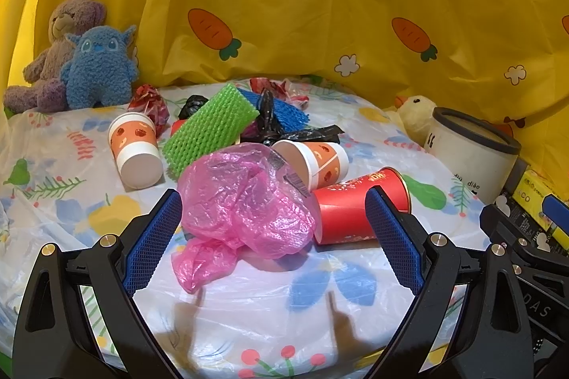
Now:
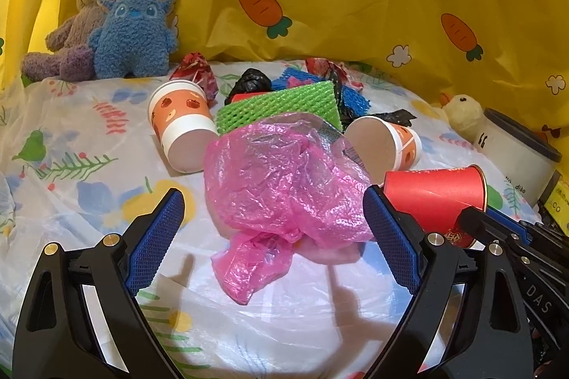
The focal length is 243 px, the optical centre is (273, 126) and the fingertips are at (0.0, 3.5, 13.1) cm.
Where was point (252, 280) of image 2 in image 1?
[196, 274]
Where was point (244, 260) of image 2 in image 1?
[192, 258]
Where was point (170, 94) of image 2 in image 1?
[123, 125]
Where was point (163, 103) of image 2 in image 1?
[118, 132]
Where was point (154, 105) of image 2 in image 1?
[111, 134]
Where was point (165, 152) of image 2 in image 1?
[119, 173]
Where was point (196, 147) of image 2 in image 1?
[143, 168]
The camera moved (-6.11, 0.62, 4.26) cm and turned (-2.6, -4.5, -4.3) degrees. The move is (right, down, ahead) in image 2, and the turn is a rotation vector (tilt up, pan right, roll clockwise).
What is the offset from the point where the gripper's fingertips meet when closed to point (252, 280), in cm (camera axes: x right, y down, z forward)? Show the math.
Match in image 1: (196, 274)
Lens distortion: too large to triangulate
Depth ≈ 13.0 cm
Right of the camera ≈ -1.3 cm
Down from the camera ≈ 9.7 cm
From the fingertips = (right, down, depth) - fingertips = (-1.3, 9.7, 13.0) - (0.0, 3.5, 13.1) = (-1.3, 6.2, -0.1) cm
If I closed now, would that point be between the fingertips? no
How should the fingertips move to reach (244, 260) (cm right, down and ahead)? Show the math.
Match in image 1: (192, 258)
Lens distortion: too large to triangulate
Depth ≈ 14.0 cm
Right of the camera ≈ -1.9 cm
Down from the camera ≈ 8.7 cm
From the fingertips = (right, down, depth) - fingertips = (-1.9, 8.7, 14.0) - (0.0, 3.5, 13.1) = (-1.9, 5.2, 0.9) cm
If I closed now, would that point be between the fingertips? no
